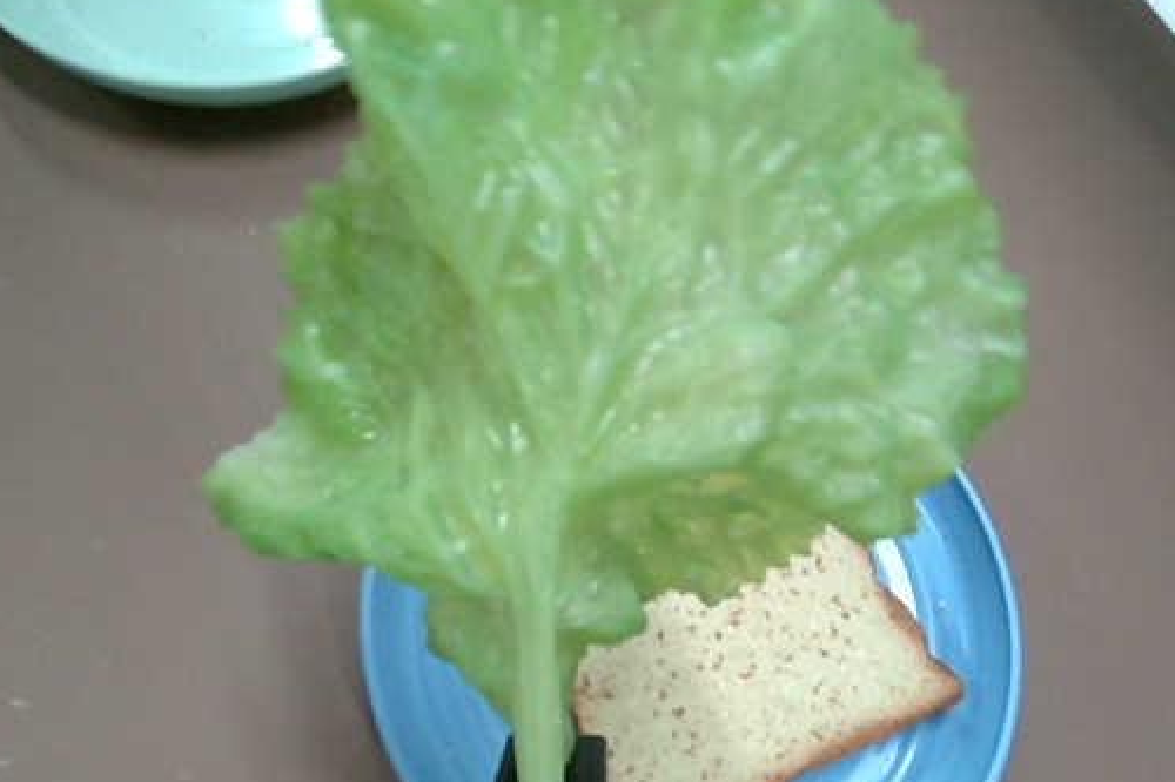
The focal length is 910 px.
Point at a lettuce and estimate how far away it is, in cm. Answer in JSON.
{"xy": [659, 301], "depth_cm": 11.3}
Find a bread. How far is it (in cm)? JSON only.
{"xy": [753, 689], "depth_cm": 26.4}
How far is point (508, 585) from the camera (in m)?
0.120
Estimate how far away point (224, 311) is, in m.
0.322
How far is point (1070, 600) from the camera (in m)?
0.317
